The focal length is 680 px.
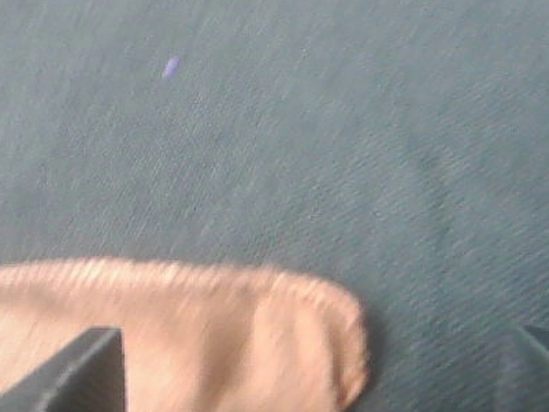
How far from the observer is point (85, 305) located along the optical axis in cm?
17.4

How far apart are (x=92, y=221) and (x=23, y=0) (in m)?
0.096

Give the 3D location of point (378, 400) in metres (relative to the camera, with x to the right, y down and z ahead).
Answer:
(0.023, 0.043, 0.152)

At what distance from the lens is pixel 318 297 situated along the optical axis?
0.166 meters

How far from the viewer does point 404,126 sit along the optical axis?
0.627 ft

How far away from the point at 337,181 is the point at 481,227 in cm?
4.0

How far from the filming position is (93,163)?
19.7 cm

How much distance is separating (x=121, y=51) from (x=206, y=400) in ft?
0.381

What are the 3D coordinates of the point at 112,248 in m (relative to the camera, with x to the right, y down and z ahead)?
(-0.042, 0.011, 0.181)

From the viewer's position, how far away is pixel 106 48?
0.221m

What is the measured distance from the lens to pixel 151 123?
0.202 metres

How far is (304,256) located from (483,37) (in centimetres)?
9.0

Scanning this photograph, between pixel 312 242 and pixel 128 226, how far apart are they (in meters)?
0.049

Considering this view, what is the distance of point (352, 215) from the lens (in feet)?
0.584

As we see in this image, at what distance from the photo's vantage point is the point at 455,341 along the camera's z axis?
15.5cm

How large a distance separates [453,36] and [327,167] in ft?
0.197

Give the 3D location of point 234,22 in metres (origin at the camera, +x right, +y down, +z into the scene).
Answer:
(-0.013, -0.059, 0.219)

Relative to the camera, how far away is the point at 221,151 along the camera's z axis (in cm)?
19.4
